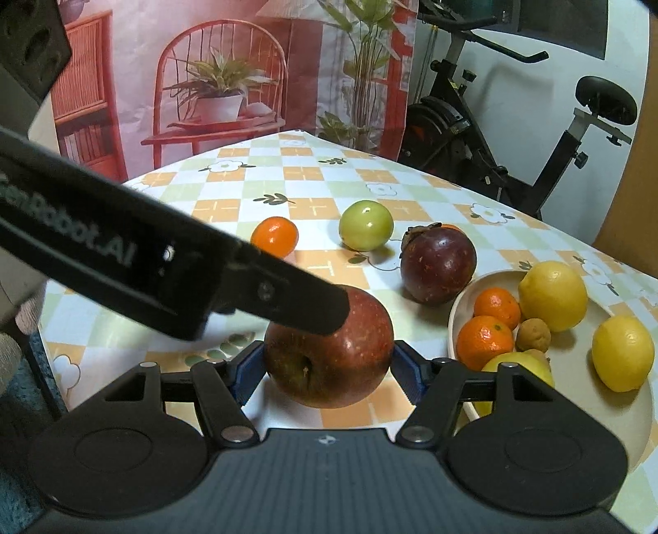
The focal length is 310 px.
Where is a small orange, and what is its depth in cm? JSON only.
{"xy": [275, 236], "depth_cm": 24.2}
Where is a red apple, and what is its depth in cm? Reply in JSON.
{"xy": [337, 369], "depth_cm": 11.5}
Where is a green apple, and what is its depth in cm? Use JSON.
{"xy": [366, 223], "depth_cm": 25.6}
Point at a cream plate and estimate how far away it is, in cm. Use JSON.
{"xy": [567, 347], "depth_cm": 19.0}
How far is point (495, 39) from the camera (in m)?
0.915
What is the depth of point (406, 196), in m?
0.390
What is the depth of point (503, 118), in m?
1.066
